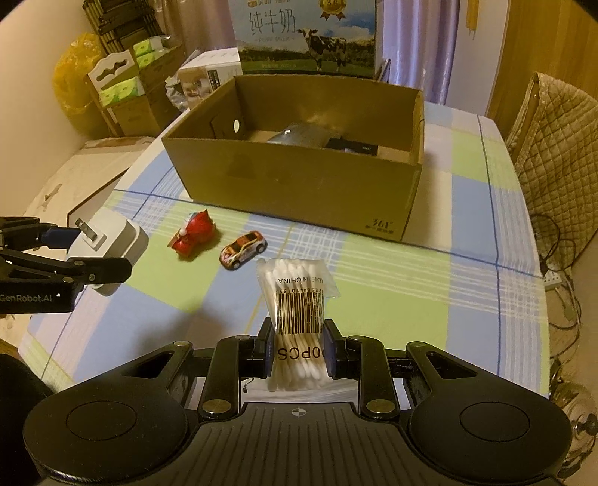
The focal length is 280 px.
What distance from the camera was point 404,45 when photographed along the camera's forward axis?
1.022 metres

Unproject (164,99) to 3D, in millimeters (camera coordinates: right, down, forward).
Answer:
(-640, -763, 1074)

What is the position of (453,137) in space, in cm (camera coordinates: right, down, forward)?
(32.4, -25.2, 47.8)

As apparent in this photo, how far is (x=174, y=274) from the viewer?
14.29 inches

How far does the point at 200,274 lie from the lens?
35.9cm

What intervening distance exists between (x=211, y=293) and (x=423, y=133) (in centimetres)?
32.2

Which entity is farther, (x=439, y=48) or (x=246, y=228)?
(x=439, y=48)

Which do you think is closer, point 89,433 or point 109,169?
point 89,433

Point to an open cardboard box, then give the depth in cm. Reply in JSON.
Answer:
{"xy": [299, 180], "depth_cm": 32.0}

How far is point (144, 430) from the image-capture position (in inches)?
1.74

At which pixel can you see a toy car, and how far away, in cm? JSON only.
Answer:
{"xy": [243, 249], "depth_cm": 35.4}

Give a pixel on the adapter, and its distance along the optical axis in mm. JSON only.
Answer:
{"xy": [112, 239], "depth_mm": 178}

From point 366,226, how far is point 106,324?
0.385m

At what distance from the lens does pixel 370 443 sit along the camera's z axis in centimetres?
4.6

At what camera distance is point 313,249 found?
14.43 inches

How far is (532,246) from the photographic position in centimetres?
32.4

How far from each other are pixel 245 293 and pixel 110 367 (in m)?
0.213

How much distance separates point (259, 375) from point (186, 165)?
0.351 meters

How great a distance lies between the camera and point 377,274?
0.334 meters

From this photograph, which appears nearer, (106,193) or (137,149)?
(106,193)
